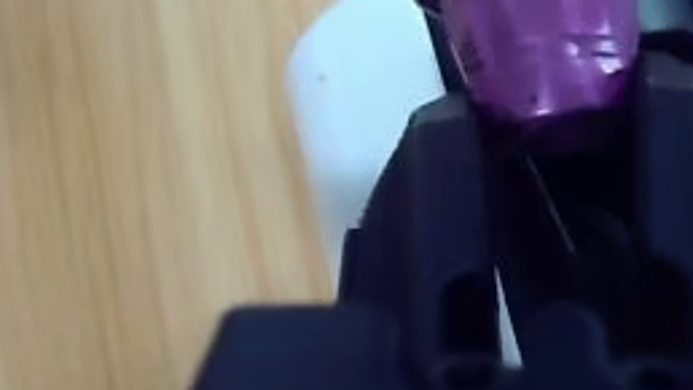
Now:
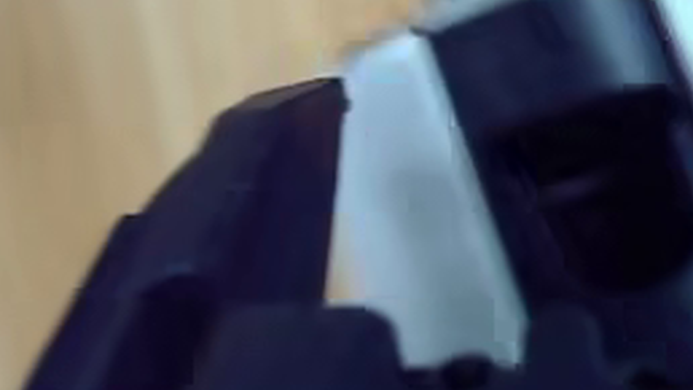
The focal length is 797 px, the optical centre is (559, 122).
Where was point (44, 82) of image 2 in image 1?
[61, 59]
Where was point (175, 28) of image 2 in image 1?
[195, 8]
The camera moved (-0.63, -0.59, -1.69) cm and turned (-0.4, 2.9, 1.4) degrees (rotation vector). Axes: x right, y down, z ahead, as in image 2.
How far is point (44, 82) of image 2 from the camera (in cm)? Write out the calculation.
Match in image 1: (61, 59)
Lens distortion: small
Corrected for the turn = (61, 59) rotated by (0.4, -2.9, -1.4) degrees = (1, 64)
Shift in x = 1 - 44 = -43 px
Pixels from centre = 1 - 559 = -558 px
Depth = (focal length · move right - pixels from centre · move ahead) / shift = (797 · (-0.63) - (-558) · (-1.69)) / (-43) = (-502.11 - 943.02) / (-43) = -1445.13 / (-43) = 33.6 cm
